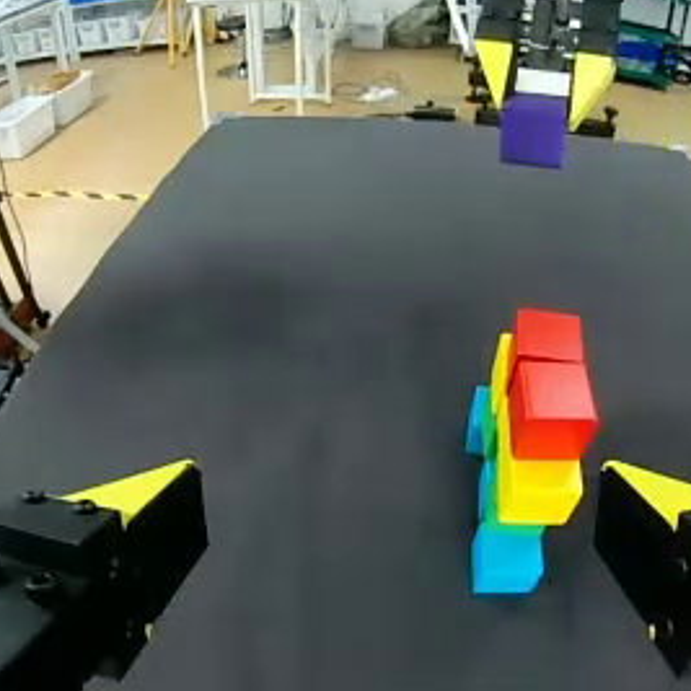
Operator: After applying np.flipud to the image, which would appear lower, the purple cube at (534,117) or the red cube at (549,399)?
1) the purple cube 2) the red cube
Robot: 1
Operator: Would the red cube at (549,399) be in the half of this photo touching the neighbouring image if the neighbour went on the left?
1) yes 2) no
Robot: 2
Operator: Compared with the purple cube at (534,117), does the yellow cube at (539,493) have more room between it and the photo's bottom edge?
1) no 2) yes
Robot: 1
